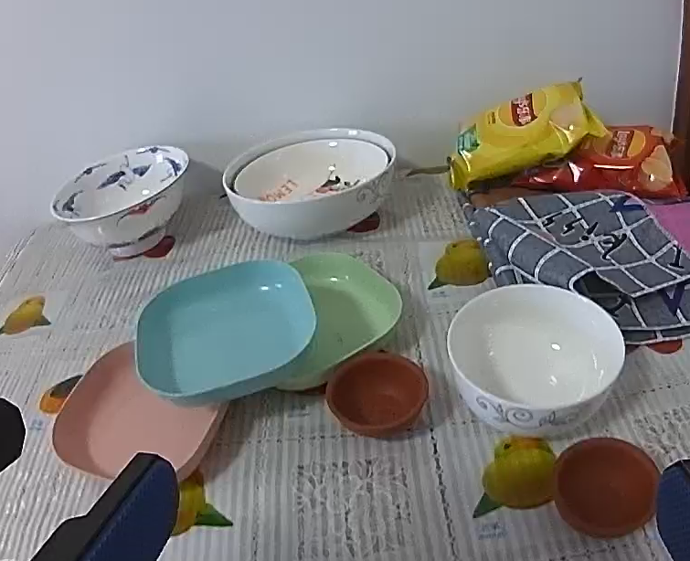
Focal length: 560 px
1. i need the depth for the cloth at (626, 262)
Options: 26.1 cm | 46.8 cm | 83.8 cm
46.8 cm
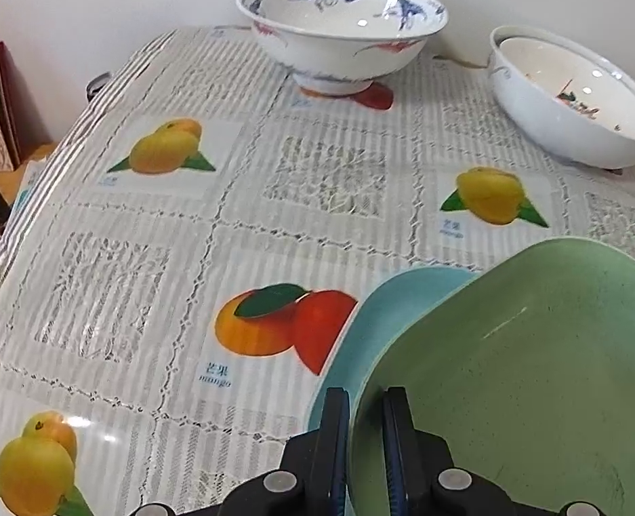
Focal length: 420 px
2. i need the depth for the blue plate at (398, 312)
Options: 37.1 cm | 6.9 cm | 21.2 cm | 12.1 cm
21.2 cm
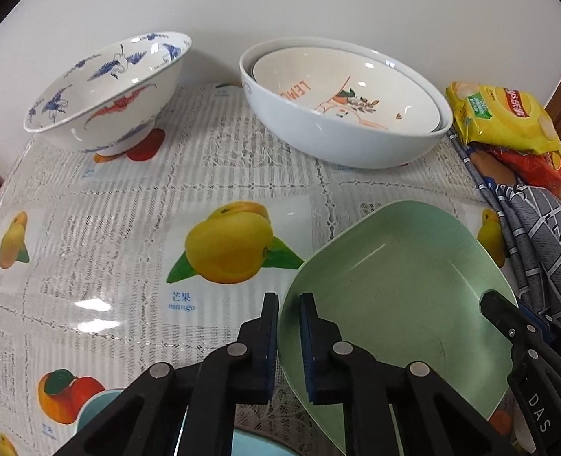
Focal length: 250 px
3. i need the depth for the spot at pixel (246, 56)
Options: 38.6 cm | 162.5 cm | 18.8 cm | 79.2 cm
18.8 cm
